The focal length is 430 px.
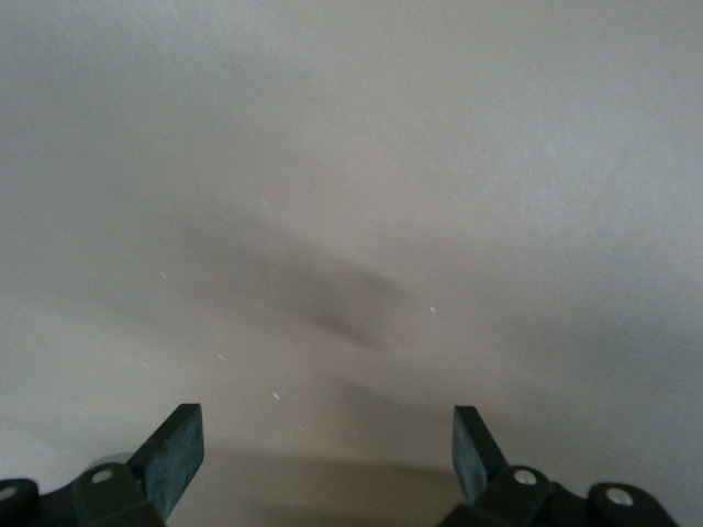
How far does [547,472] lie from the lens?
23.5 centimetres

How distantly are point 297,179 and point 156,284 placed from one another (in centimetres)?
9.0

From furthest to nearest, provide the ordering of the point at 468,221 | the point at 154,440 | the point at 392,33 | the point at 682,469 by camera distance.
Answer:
the point at 682,469
the point at 468,221
the point at 392,33
the point at 154,440

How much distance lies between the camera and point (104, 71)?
18.4cm

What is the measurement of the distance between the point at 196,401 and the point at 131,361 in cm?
4.0

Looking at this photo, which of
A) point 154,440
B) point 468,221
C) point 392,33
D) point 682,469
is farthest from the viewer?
point 682,469

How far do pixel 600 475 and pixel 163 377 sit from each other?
24.6cm

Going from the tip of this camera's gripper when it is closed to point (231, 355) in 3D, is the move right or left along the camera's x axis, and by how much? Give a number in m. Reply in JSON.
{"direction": "left", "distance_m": 0.054}

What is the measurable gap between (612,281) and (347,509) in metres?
0.19

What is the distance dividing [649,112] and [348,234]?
140 mm

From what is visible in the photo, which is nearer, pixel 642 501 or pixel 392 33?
pixel 642 501

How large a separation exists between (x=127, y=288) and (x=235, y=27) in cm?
13.3

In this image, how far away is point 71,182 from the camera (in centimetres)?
19.9

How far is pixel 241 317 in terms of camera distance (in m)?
0.21

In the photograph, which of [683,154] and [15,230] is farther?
[15,230]

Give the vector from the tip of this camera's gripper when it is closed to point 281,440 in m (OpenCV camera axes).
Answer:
(-0.030, 0.034, 0.072)

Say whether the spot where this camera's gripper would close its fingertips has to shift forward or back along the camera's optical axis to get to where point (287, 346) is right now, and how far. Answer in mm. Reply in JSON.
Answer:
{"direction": "forward", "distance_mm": 55}

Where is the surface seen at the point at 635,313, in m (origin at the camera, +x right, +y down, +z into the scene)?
(0.137, 0.022, 0.206)

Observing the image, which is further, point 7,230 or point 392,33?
point 7,230

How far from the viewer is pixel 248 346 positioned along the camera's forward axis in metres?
0.22

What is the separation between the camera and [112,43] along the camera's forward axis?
18.1cm

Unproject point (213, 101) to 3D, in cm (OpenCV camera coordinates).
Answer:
(-6.2, -7.3, 18.6)

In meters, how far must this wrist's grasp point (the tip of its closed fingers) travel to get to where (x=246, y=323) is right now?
0.08

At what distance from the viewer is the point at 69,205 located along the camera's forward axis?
0.664 feet

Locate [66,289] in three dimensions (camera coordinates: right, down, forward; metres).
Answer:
(-0.147, 0.011, 0.215)

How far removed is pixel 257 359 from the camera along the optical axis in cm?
22.2

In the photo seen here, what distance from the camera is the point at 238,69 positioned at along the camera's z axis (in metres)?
0.18
